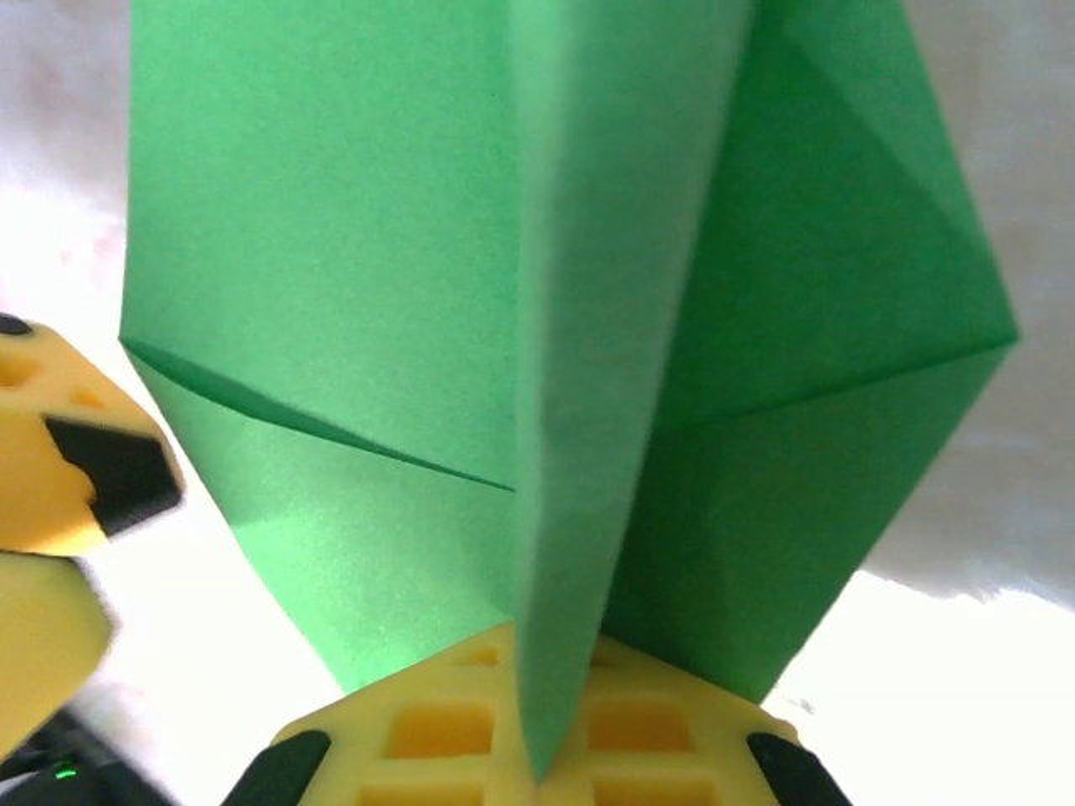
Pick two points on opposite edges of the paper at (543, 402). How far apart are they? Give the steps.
True size ≈ 10.3 cm
Edge pixels: (157, 402), (973, 402)
Size in the image = 973 - 157 = 816 px
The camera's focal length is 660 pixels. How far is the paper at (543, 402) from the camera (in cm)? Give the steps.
Depth = focal length · true size / size in the image = 660 · 10.3 / 816 = 8.3 cm
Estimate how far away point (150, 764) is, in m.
0.33
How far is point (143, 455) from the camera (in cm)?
9.9
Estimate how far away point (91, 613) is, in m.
0.08
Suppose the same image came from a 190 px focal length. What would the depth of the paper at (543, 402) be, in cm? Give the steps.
Depth = focal length · true size / size in the image = 190 · 10.3 / 816 = 2.4 cm
